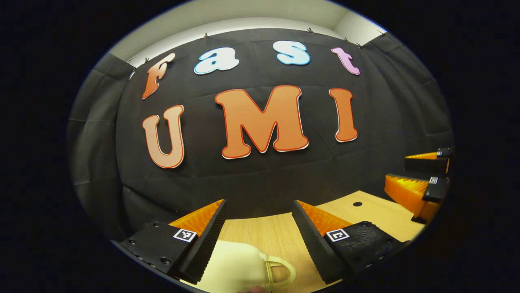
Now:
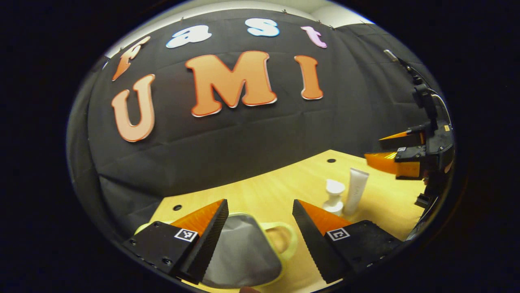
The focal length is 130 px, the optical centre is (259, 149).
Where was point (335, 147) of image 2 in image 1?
[364, 189]
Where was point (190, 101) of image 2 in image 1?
[220, 140]
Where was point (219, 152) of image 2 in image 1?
[246, 191]
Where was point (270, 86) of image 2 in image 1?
[302, 129]
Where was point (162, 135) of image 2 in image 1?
[192, 168]
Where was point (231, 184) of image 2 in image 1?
[253, 219]
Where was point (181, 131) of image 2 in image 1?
[211, 168]
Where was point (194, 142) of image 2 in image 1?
[223, 179]
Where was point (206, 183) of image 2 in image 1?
[230, 215]
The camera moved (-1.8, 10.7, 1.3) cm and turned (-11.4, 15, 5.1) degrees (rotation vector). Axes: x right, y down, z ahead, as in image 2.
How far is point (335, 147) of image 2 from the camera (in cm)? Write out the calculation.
Match in image 1: (364, 189)
Lens distortion: too large to triangulate
Depth by eye ≈ 83.6 cm
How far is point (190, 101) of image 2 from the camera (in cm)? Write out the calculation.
Match in image 1: (220, 140)
Lens distortion: too large to triangulate
Depth by eye ≈ 45.2 cm
